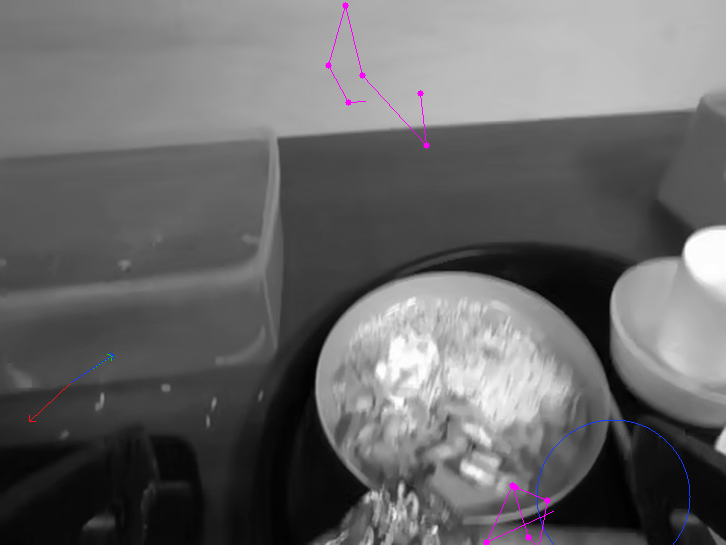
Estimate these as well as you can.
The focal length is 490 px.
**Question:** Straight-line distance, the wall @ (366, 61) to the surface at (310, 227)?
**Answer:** 22 centimetres

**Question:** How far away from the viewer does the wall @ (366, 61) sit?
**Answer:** 57 centimetres

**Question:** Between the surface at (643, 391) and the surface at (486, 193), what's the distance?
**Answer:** 26 centimetres

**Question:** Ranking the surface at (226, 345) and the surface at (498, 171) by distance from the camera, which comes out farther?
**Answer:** the surface at (498, 171)

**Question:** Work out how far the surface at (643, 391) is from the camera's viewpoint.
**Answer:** 30 centimetres

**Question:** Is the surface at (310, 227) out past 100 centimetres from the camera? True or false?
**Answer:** false

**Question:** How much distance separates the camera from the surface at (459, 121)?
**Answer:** 62 centimetres

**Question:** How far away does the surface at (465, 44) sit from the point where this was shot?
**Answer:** 56 centimetres

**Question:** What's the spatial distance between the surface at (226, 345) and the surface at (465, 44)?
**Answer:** 43 centimetres

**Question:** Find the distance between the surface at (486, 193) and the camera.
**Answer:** 51 centimetres

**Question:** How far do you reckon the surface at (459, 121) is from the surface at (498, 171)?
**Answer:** 12 centimetres

